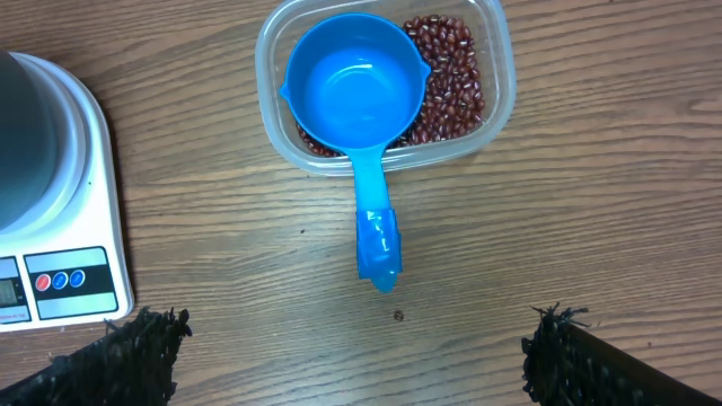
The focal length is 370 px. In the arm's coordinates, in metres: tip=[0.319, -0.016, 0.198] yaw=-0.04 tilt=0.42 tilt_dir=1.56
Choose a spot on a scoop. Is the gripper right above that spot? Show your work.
Scoop: pixel (357, 71)
Going straight down, the gripper lands at: (361, 257)
Offset right in the picture ≈ -0.004 m
Offset up in the picture ≈ 0.128 m
Picture right, in the arm's axes = (cos(yaw), sin(yaw)) = (cos(-0.04), sin(-0.04)) = (0.999, -0.040)
Picture up, in the arm's axes = (-sin(yaw), cos(yaw)) = (0.040, 0.999)
Move = offset right × picture right + offset up × picture up = -0.004 × (0.999, -0.040) + 0.128 × (0.040, 0.999) = (0.001, 0.128) m
Goal = tip + move = (0.319, -0.016) + (0.001, 0.128) = (0.320, 0.112) m
Length of the move = √(0.001² + 0.128²) = 0.128 m
Lined up (within 0.02 m)? 0.128 ≥ 0.02, so no
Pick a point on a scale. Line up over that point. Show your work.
Scale: pixel (63, 271)
Going straight down, the gripper lands at: (361, 257)
Offset right in the picture ≈ -0.239 m
Offset up in the picture ≈ -0.025 m
Picture right, in the arm's axes = (cos(yaw), sin(yaw)) = (cos(-0.04), sin(-0.04)) = (0.999, -0.040)
Picture up, in the arm's axes = (-sin(yaw), cos(yaw)) = (0.040, 0.999)
Move = offset right × picture right + offset up × picture up = -0.239 × (0.999, -0.040) + (-0.025) × (0.040, 0.999) = (-0.240, -0.015) m
Goal = tip + move = (0.319, -0.016) + (-0.240, -0.015) = (0.079, -0.031) m
Length of the move = √((-0.240)² + (-0.015)²) = 0.240 m
Already lined up (within 0.02 m)? 0.240 ≥ 0.02, so no
